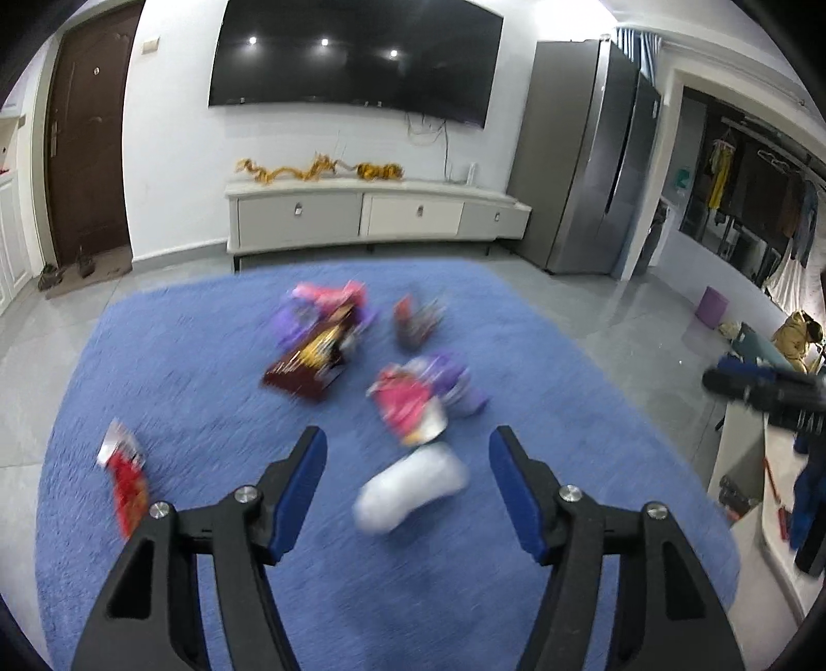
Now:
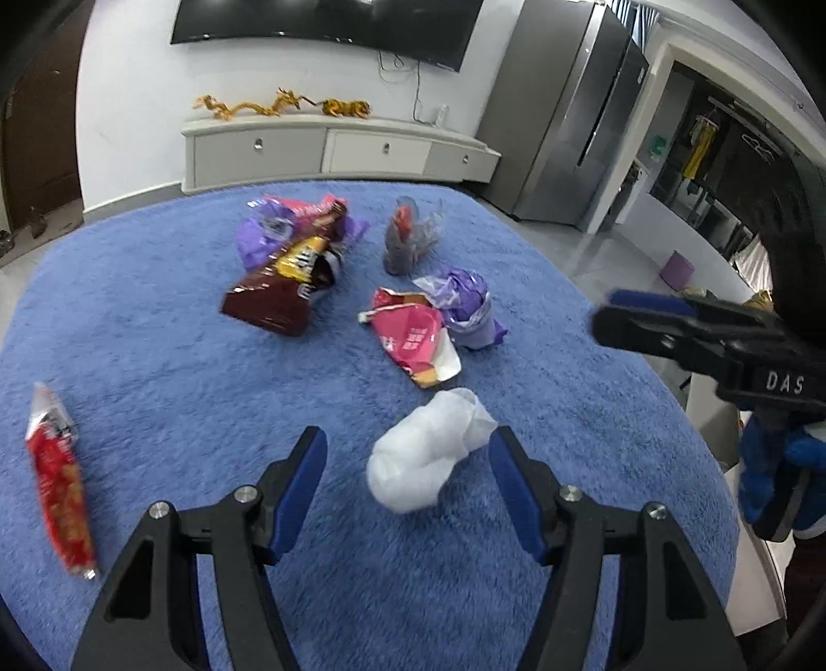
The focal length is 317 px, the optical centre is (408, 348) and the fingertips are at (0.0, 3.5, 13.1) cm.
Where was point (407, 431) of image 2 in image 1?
[386, 479]
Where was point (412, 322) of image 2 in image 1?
[404, 398]
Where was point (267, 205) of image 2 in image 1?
[298, 294]
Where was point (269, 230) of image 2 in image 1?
[299, 318]
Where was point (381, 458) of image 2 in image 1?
[368, 493]
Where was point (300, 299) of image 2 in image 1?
[319, 380]
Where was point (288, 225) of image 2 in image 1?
[315, 313]
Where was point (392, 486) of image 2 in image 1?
[371, 516]
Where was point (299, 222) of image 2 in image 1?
[323, 310]
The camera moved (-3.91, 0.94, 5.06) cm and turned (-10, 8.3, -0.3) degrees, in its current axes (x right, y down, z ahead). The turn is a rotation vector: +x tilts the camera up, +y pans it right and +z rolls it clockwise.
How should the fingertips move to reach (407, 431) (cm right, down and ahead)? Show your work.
Same point in image 1: (386, 479)
Lens distortion: small
With the camera's turn undone = (386, 479) rotated by (10, -8.3, 0.3) degrees = (341, 420)
Parallax in x = 341 - 407 = -66 px
Pixels from centre = 341 - 408 = -67 px
Depth = (focal length * move right - pixels from centre * move ahead) / parallax = (317 * (-3.91) - (-67) * 5.06) / (-66) = (-1239.47 - (-339.02)) / (-66) = -900.45 / (-66) = 13.6 cm
Right of the camera = (x - centre x) * depth / focal length = (407 - 408) * 13.6 / 317 = 0.0 cm
Down from the camera = (y - centre y) * depth / focal length = (431 - 348) * 13.6 / 317 = 3.6 cm
Offset = (right, down, depth) - fingertips = (0.0, 3.6, 13.6) - (0.0, 3.5, 13.1) = (0.0, 0.1, 0.5) cm
Is that point where the fingertips would close? maybe
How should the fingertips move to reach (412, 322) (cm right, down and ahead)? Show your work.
Same point in image 1: (404, 398)
Lens distortion: small
With the camera's turn undone = (404, 398) rotated by (10, -8.3, 0.3) degrees = (358, 342)
Parallax in x = 358 - 412 = -54 px
Pixels from centre = 358 - 408 = -50 px
Depth = (focal length * move right - pixels from centre * move ahead) / parallax = (317 * (-3.91) - (-50) * 5.06) / (-54) = (-1239.47 - (-253)) / (-54) = -986.47 / (-54) = 18.3 cm
Right of the camera = (x - centre x) * depth / focal length = (412 - 408) * 18.3 / 317 = 0.2 cm
Down from the camera = (y - centre y) * depth / focal length = (322 - 348) * 18.3 / 317 = -1.5 cm
Offset = (right, down, depth) - fingertips = (0.2, -1.5, 18.3) - (0.0, 3.5, 13.1) = (0.2, -5.0, 5.2) cm
Is that point where the fingertips would close? no
